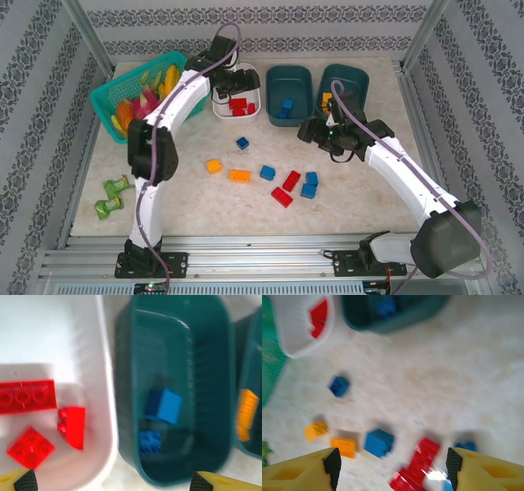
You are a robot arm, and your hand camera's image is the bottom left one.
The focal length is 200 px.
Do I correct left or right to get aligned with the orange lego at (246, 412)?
right
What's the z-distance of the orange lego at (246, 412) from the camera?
13.9 inches
